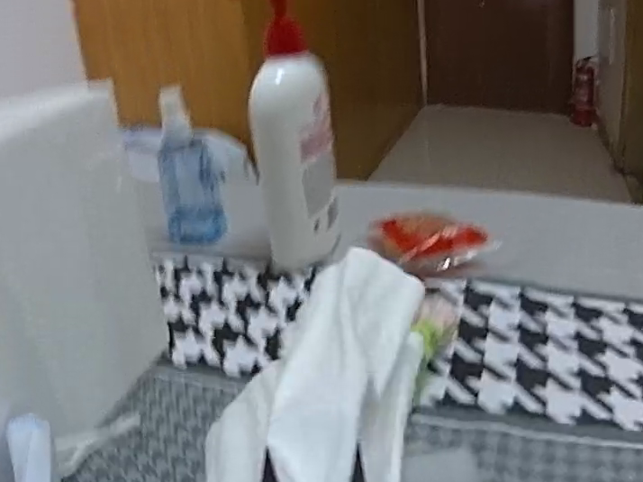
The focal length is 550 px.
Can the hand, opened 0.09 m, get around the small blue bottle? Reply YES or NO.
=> YES.
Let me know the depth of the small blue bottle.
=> 0.419 m.
